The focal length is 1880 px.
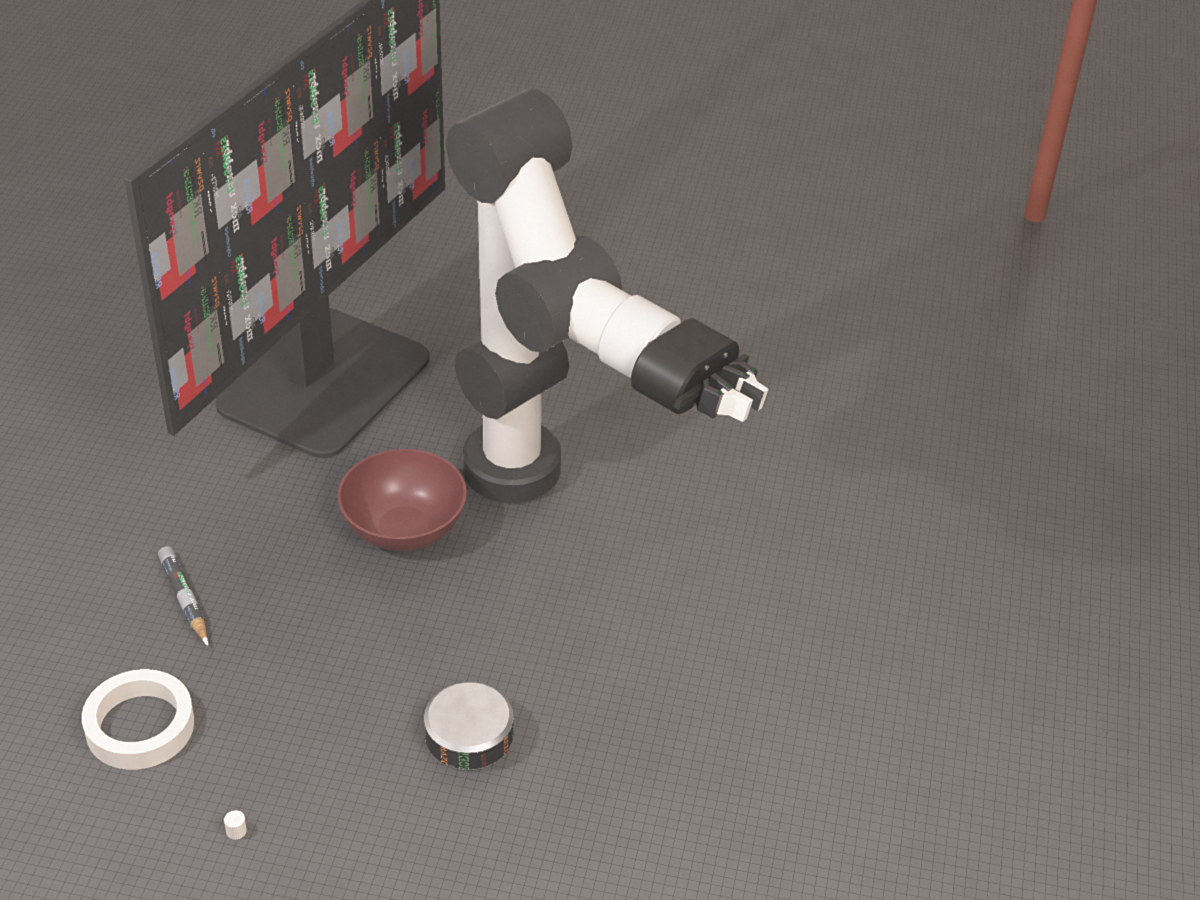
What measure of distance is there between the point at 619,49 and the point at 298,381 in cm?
85.4

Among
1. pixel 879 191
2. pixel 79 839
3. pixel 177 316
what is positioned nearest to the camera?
pixel 79 839

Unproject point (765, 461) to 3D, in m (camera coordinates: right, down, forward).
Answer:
(0.186, 0.013, 2.108)

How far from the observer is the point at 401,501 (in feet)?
6.681

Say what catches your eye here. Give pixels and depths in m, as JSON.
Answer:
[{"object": "monitor", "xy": [293, 231], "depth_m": 1.993}, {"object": "cap", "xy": [235, 825], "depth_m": 1.706}]

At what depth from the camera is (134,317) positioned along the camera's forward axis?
225.8cm

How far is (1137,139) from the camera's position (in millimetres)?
2607

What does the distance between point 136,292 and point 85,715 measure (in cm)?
67.8

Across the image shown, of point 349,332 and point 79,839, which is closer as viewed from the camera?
point 79,839

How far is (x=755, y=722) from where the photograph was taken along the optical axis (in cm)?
183.6

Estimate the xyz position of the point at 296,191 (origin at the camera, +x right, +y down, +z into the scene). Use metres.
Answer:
(-0.318, -0.271, 1.970)

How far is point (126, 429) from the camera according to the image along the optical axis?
211.4cm

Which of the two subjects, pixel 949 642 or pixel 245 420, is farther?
pixel 245 420

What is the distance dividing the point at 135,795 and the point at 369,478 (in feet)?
1.448

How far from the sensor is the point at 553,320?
1726 millimetres

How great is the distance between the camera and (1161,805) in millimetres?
1778

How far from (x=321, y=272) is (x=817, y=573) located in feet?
2.085

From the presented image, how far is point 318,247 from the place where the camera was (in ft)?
6.726
